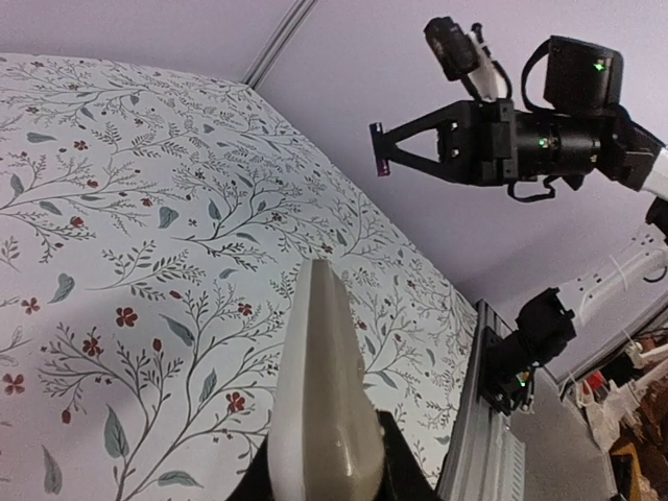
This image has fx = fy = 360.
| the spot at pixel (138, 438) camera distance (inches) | 6.5 |
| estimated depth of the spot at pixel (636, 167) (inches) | 9.3 |
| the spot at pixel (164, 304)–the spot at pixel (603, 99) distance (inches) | 15.3 |
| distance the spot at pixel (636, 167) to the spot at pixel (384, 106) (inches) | 21.0 |
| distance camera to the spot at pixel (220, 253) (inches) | 12.8 |
